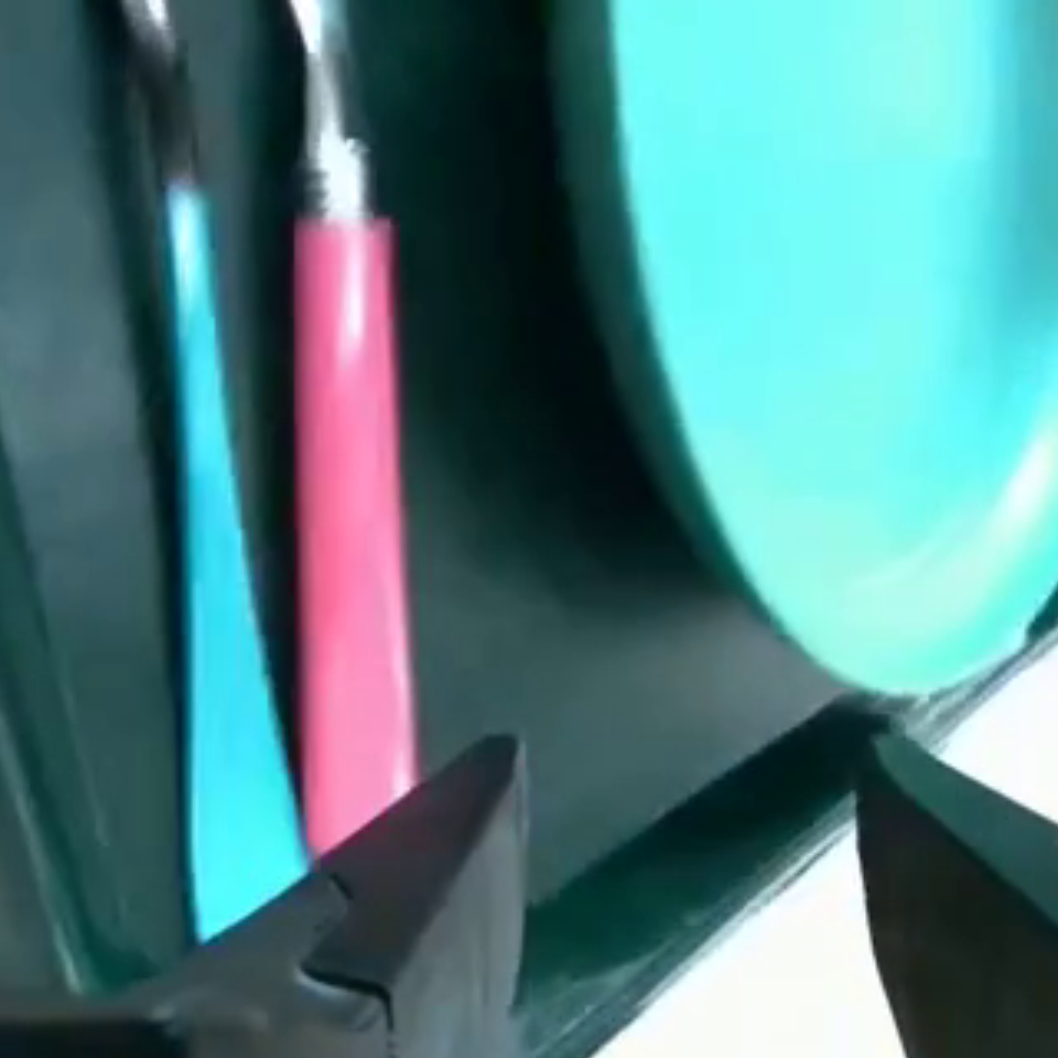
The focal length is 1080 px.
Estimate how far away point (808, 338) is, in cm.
22.9
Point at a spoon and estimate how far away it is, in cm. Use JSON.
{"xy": [223, 666], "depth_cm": 14.3}
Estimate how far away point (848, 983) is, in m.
0.322
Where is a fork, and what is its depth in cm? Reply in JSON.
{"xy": [352, 563], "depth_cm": 14.9}
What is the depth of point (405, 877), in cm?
7.2
